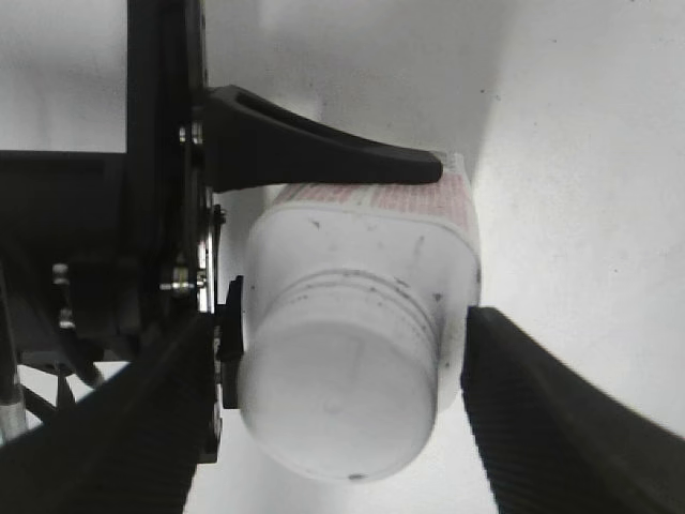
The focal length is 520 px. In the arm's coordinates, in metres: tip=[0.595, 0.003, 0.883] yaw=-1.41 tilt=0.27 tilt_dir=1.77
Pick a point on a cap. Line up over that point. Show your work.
Cap: at (344, 402)
Where the gripper would land: (339, 348)
Offset right in the image ≈ 0.006 m
Offset up in the image ≈ 0.005 m (measured parallel to the ground, though from here the point appears below the landing spot)
Image right, in the arm's axes = (cos(yaw), sin(yaw)) = (cos(-1.41), sin(-1.41)) = (0.160, -0.987)
Image up, in the arm's axes = (-sin(yaw), cos(yaw)) = (0.987, 0.160)
Move = offset right × image right + offset up × image up = 0.006 × (0.160, -0.987) + 0.005 × (0.987, 0.160) = (0.006, -0.005) m
Target = tip + move = (0.595, 0.003) + (0.006, -0.005) = (0.601, -0.002) m
Distance to move = √(0.006² + (-0.005)²) = 0.008 m
Lined up before moving (within 0.02 m)? 0.008 < 0.02, so yes
